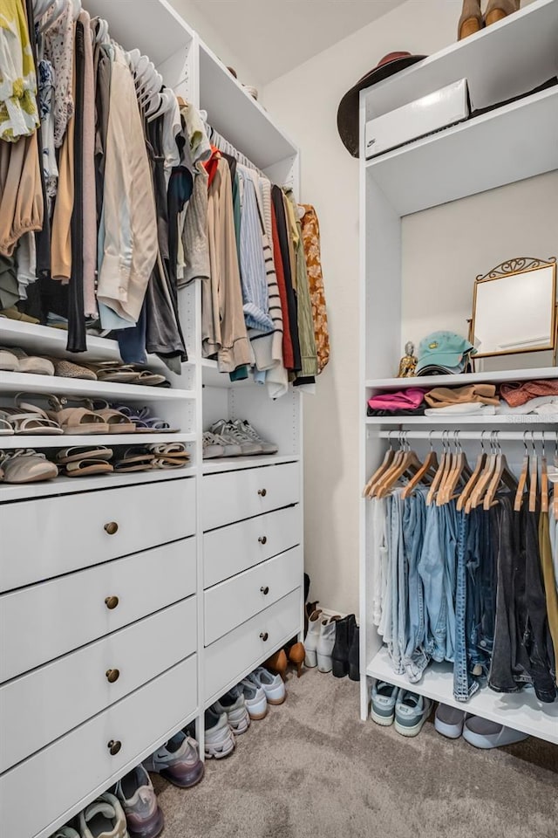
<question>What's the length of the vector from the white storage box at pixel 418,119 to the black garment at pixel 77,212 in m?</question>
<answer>1.08 metres</answer>
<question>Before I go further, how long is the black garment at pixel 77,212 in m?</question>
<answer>0.74 metres</answer>
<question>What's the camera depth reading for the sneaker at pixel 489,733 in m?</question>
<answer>1.59 metres</answer>
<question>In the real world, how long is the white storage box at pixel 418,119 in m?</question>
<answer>0.35 metres</answer>
